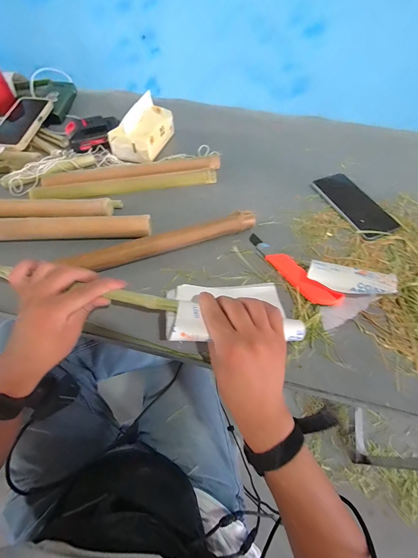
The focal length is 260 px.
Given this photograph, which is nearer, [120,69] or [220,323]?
[220,323]

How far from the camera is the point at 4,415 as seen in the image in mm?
310

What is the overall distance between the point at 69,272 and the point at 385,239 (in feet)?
1.56

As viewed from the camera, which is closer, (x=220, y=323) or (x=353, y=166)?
(x=220, y=323)

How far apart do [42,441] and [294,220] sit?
0.58 metres

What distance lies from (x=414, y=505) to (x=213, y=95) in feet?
5.73

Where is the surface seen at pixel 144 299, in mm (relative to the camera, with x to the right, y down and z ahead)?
(-77, 25, 312)

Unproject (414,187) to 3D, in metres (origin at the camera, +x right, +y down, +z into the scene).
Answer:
(0.400, -0.178, 0.513)

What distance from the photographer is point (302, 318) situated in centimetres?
35.7

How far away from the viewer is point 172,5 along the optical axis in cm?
92.6

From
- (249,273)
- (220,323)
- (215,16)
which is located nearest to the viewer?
(220,323)

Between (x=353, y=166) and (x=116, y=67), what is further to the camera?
(x=116, y=67)

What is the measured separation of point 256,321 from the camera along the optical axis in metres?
0.28

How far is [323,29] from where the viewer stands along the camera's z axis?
84.9cm

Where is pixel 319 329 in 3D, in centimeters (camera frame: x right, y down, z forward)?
(14.8, 6.8, 35.3)

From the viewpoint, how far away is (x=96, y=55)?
1.12 meters

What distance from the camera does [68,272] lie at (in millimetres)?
299

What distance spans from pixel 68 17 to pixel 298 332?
150.9 centimetres

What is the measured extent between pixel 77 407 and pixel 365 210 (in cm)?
63.5

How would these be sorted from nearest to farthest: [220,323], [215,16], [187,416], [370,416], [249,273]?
[220,323] → [249,273] → [187,416] → [215,16] → [370,416]

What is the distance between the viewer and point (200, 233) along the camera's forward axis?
41.7cm

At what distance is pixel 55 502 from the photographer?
1.350 feet

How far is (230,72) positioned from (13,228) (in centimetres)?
100.6
